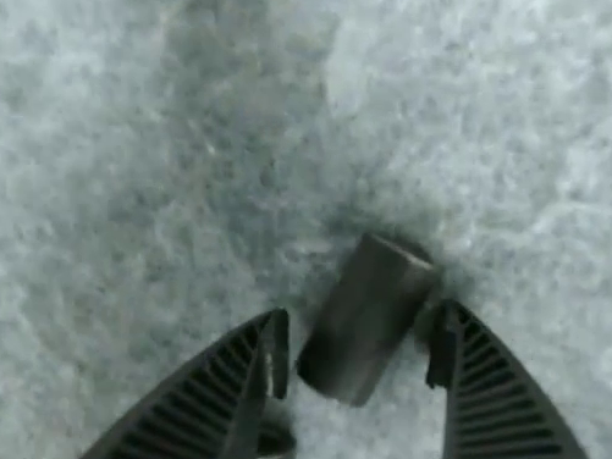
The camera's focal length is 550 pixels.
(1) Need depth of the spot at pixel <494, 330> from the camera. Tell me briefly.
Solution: Maybe 0.116 meters.
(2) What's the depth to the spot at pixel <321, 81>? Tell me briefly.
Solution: Roughly 0.123 meters.
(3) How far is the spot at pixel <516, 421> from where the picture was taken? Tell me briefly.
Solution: The spot at pixel <516, 421> sits about 0.088 meters away.
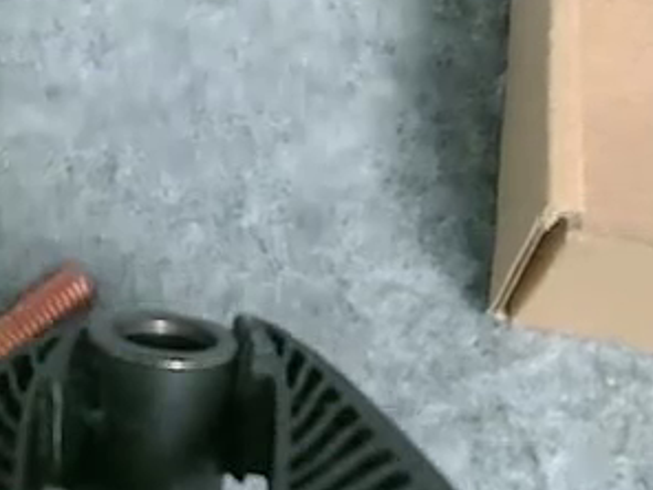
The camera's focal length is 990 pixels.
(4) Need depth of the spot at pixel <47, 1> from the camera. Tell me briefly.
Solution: Maybe 0.216 meters.
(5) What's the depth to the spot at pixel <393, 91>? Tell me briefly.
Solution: Roughly 0.213 meters.
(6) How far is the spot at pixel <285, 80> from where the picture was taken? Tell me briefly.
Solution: The spot at pixel <285, 80> sits about 0.212 meters away.
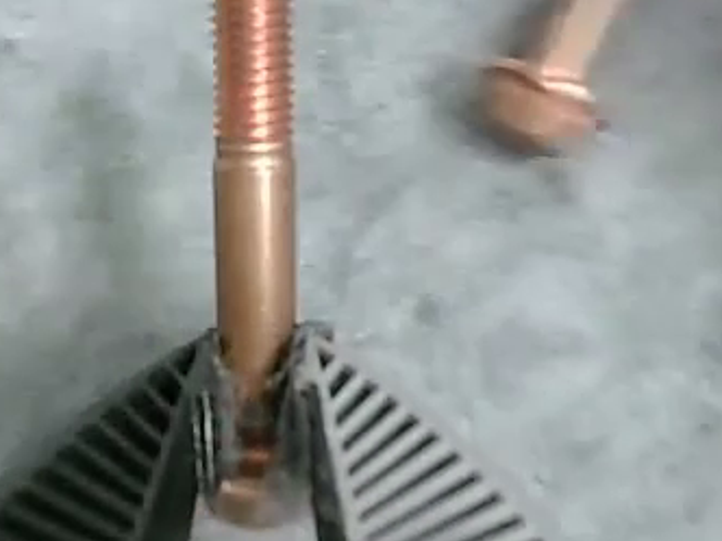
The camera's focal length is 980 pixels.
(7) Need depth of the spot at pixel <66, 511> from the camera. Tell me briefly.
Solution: Maybe 0.096 meters.
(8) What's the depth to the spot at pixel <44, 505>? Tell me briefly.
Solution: Roughly 0.098 meters.
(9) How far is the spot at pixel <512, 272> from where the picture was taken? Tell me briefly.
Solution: The spot at pixel <512, 272> sits about 0.165 meters away.
